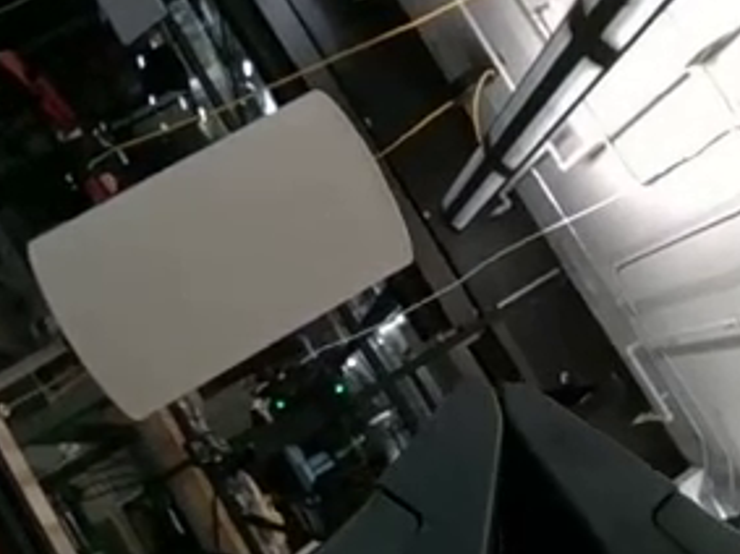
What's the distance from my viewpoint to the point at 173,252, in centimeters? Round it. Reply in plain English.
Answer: Measured from the camera, the point at 173,252 is 63 cm away.
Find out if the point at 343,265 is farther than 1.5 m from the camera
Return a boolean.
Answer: false
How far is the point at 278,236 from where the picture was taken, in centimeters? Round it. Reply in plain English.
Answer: The camera is separated from the point at 278,236 by 64 cm.
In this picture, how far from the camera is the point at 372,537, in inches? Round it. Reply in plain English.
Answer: Seen from the camera, the point at 372,537 lies at a depth of 3 in.
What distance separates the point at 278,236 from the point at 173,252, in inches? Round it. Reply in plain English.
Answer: The real-world distance between the point at 278,236 and the point at 173,252 is approximately 3 in.
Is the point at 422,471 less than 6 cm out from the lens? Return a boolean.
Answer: false
